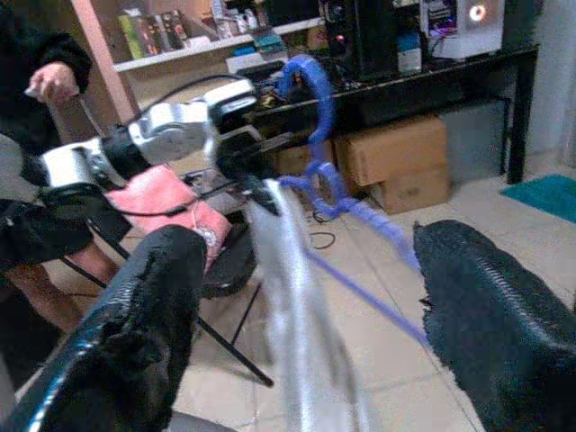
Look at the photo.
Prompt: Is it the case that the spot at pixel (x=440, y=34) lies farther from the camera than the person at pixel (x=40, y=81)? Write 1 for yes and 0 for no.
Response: 1

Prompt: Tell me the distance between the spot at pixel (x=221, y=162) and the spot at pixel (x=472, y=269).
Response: The actual distance between the spot at pixel (x=221, y=162) and the spot at pixel (x=472, y=269) is close to 368 millimetres.

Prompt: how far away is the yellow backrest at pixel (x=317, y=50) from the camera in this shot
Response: I'd need a view that shows the yellow backrest, and this one doesn't.

